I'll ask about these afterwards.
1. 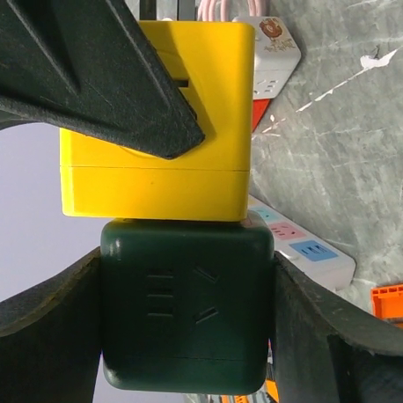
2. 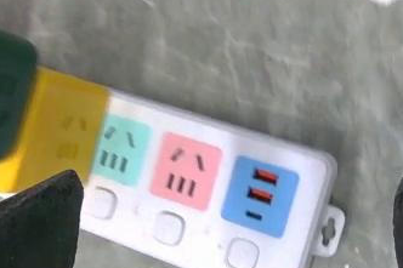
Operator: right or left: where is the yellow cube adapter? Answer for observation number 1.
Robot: left
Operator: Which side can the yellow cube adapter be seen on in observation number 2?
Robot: left
